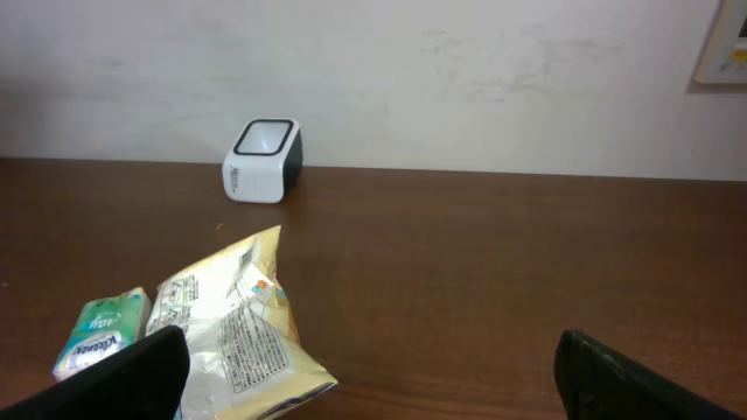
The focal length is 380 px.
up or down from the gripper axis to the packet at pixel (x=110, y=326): down
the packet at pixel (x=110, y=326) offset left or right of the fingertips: left: 21.3 cm
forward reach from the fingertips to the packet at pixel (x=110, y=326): 16.5 cm
